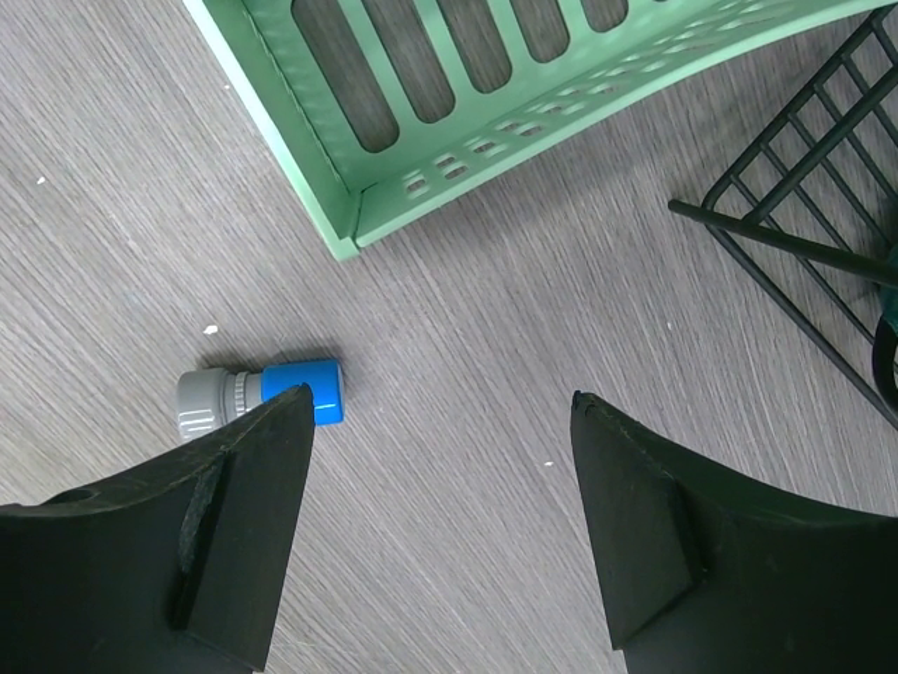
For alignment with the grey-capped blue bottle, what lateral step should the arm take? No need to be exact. 90 millimeters left
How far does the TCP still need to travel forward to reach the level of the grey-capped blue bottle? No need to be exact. ~38 millimeters
